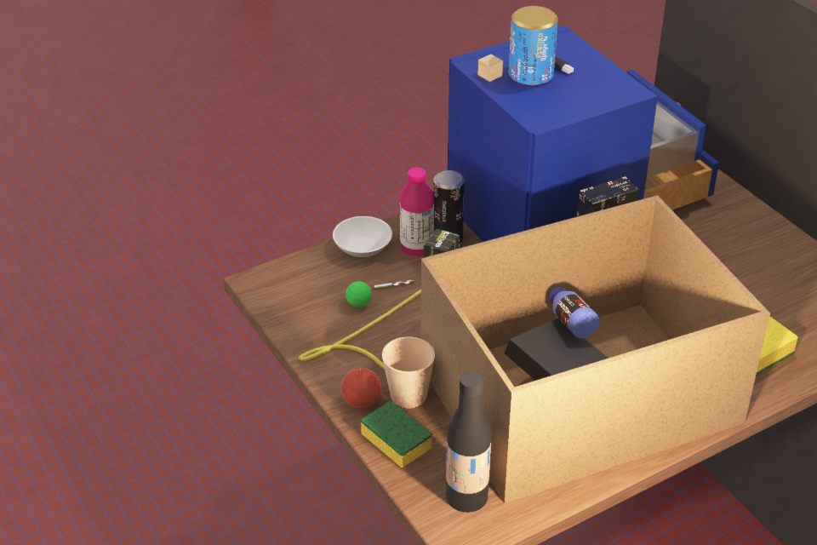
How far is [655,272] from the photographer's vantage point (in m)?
2.071

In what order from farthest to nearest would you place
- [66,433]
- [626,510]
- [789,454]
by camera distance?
[66,433]
[626,510]
[789,454]

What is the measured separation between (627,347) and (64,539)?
1311 mm

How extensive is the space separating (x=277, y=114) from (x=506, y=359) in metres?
2.064

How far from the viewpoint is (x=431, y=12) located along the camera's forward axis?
4.427 metres

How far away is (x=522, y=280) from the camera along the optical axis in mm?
2002

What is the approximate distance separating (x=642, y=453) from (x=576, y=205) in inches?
18.03

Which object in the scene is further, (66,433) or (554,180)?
(66,433)

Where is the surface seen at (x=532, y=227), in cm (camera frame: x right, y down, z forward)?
(20.3, -7.3, 212.3)

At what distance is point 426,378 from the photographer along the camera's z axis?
1939mm

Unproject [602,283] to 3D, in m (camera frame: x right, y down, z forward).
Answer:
(0.310, 0.017, 2.079)

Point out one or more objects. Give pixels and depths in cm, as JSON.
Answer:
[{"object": "can", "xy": [533, 45], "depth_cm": 206.3}, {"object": "cup", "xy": [408, 370], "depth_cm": 199.9}]

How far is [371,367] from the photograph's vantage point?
204.2 cm

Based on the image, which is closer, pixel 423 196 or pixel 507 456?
pixel 507 456

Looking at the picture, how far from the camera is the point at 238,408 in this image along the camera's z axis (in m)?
2.987

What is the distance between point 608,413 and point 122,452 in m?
1.434

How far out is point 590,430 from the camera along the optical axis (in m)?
1.804

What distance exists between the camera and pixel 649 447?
1.886 m
